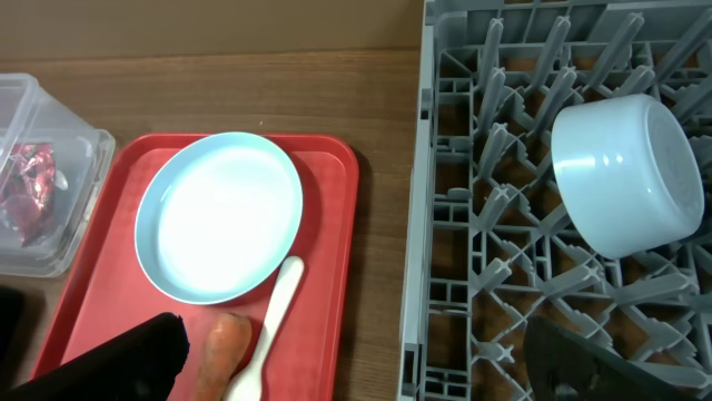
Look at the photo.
Input: Putting the carrot into the spot the red wrapper currently occupies means moving it which way in the image, right or left?
(A) right (B) left
Output: B
Input: Suppose a straight sweep across the picture passes the carrot and then the red wrapper. Does it end on the left or right side?
(A) left (B) right
Output: A
Input: Using top-left origin pixel coordinates, which of the red wrapper or the carrot has the minimum vertical coordinate?
(A) the red wrapper (B) the carrot
Output: A
